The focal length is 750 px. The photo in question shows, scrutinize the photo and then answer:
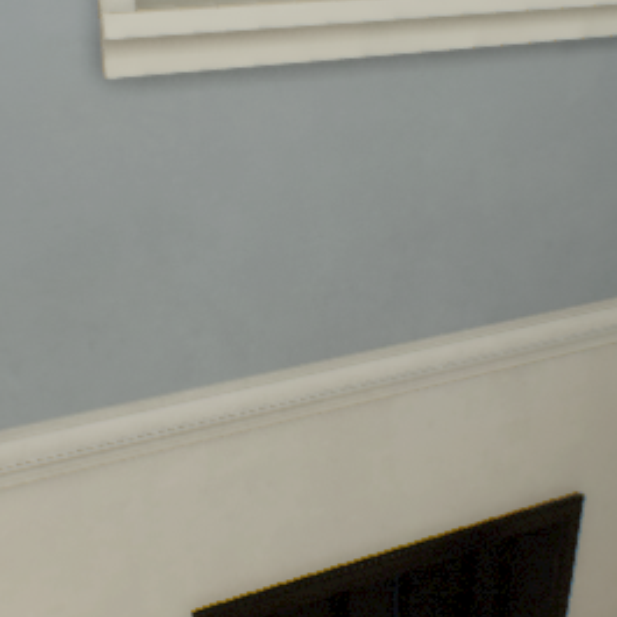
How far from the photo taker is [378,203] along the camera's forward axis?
159cm

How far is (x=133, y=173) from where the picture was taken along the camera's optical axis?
4.40 ft

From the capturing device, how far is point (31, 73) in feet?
3.90

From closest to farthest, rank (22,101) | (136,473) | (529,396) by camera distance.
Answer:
(22,101)
(136,473)
(529,396)

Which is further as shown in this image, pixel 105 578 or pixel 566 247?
pixel 566 247

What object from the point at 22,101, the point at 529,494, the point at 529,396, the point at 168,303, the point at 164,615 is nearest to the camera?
the point at 22,101

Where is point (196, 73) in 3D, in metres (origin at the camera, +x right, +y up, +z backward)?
(-0.21, 0.44, -1.31)

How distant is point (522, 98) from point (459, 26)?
0.25 metres

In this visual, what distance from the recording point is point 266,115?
1398 millimetres

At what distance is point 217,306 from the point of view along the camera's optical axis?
5.04ft

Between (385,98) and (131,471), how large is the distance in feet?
3.10

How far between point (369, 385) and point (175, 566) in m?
0.60

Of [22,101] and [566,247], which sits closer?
[22,101]

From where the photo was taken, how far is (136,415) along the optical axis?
157 cm

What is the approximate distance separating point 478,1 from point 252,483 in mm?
1149

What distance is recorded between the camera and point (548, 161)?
1.73 meters

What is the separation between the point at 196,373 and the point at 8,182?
22.2 inches

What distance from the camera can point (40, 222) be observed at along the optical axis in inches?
51.6

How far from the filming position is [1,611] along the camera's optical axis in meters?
1.64

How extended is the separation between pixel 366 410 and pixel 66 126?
966 millimetres

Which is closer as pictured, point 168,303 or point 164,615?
point 168,303

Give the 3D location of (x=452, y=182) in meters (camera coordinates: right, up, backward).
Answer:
(0.31, 0.29, -1.65)

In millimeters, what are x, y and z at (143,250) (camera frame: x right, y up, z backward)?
(-323, 119, -1416)
